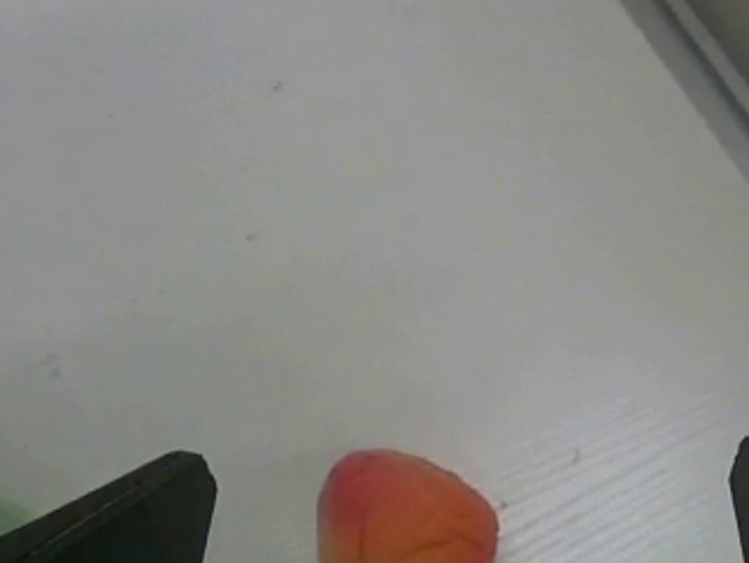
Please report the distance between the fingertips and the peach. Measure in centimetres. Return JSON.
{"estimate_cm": 17.0}
